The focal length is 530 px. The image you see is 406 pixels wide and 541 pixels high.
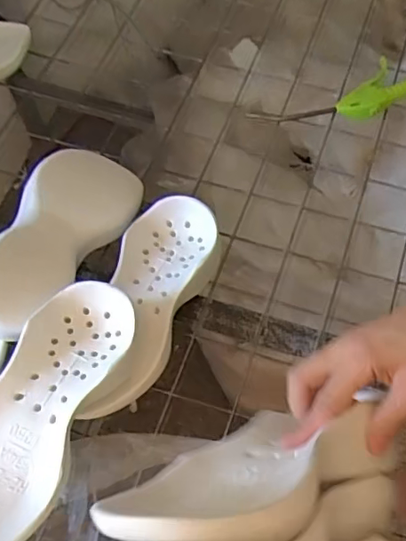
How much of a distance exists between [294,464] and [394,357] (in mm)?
92

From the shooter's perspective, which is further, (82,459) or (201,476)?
(82,459)

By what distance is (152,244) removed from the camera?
58.5 centimetres

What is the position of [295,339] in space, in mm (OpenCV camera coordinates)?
(102, 79, 557)

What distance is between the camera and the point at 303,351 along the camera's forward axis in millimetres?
550

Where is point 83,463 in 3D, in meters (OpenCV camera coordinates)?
(-0.109, 0.185, 0.486)

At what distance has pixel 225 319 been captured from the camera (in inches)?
22.63

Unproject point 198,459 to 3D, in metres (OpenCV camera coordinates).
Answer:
(-0.002, 0.128, 0.337)

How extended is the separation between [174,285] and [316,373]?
23.3cm

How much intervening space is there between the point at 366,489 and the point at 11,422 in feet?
1.01

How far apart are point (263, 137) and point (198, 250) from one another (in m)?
0.40

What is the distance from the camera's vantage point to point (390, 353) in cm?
32.1

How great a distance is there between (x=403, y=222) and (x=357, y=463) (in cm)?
56.2

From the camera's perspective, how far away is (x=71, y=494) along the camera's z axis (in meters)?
0.48

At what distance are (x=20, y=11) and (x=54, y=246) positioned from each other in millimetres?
867

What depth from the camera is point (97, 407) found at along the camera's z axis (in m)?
0.50

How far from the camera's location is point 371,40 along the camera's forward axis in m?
1.64

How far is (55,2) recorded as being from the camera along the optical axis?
111.6 cm

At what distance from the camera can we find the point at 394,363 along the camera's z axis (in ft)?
1.05
